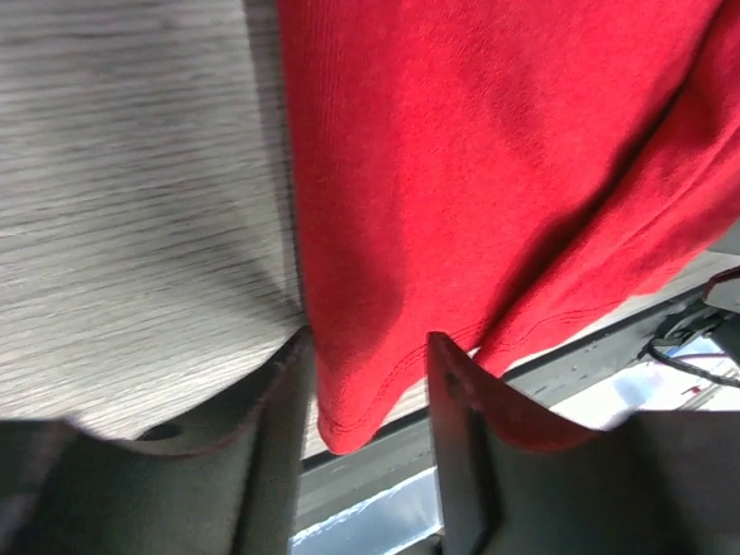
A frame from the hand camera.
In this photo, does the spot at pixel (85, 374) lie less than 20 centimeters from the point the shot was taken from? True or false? true
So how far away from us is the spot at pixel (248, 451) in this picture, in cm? 7.0
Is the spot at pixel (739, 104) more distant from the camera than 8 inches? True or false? false
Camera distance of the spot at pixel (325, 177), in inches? 4.0
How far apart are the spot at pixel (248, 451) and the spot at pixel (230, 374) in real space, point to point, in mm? 88
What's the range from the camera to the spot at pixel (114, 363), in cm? 12.5
